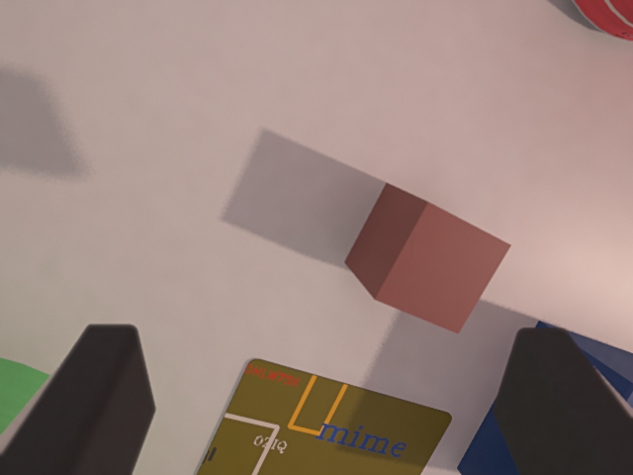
**Question:** 8.3 cm: is the card located at column 319, row 427 farther than that from the camera?
A) Yes B) No
**Answer:** A) Yes

**Question:** Which is closer to where the photo was taken from, the spot at pixel column 206, row 267 or the spot at pixel column 618, row 356?
A) the spot at pixel column 206, row 267 B) the spot at pixel column 618, row 356
**Answer:** A) the spot at pixel column 206, row 267

**Question:** If I'm looking through this camera, how far away is the cube located at column 423, row 258?
A) 16.5 cm B) 11.5 cm
**Answer:** B) 11.5 cm

**Question:** Tell me how far into the scene the spot at pixel column 181, row 251 sits, measured from the camera.
A) 13.0 cm B) 6.6 cm C) 3.4 cm
**Answer:** A) 13.0 cm

**Question:** Looking at this photo, what's the depth of the spot at pixel column 392, row 75?
A) 8.7 cm B) 12.9 cm C) 19.0 cm D) 28.1 cm
**Answer:** B) 12.9 cm

**Question:** Check if the spot at pixel column 97, row 93 is closer to camera than the spot at pixel column 567, row 155.
A) No B) Yes
**Answer:** B) Yes

**Question:** Where along the depth axis is the spot at pixel column 463, row 422, counting from the camera?
A) 10.5 cm B) 17.5 cm C) 6.3 cm
**Answer:** B) 17.5 cm

**Question:** what is distance between the cube located at column 423, row 258 and the card located at column 319, row 427
A) 8.2 cm B) 12.4 cm
**Answer:** A) 8.2 cm

